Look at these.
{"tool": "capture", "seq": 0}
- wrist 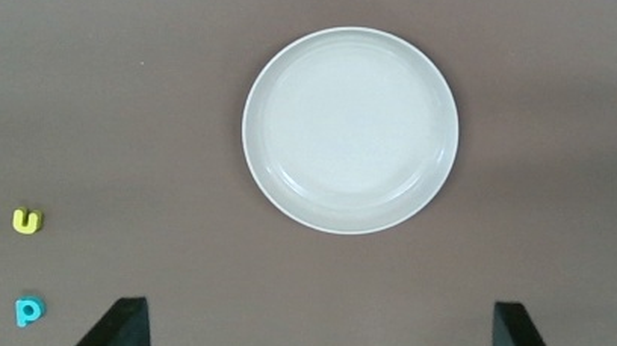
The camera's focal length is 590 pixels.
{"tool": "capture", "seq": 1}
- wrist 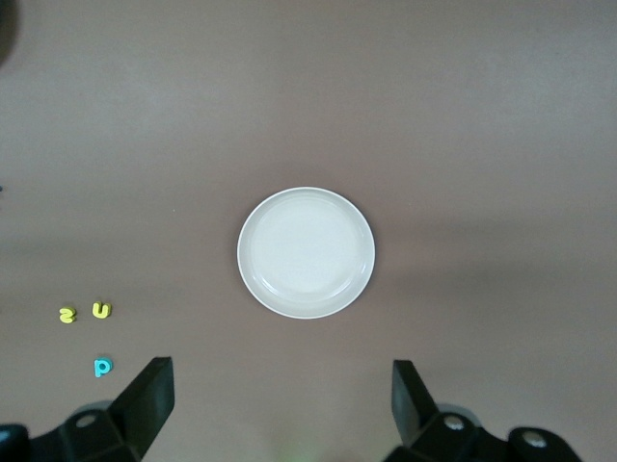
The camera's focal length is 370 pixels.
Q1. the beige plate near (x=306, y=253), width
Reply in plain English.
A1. Best guess: 0.202 m.

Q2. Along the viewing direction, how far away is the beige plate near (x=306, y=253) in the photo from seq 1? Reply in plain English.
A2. About 0.561 m.

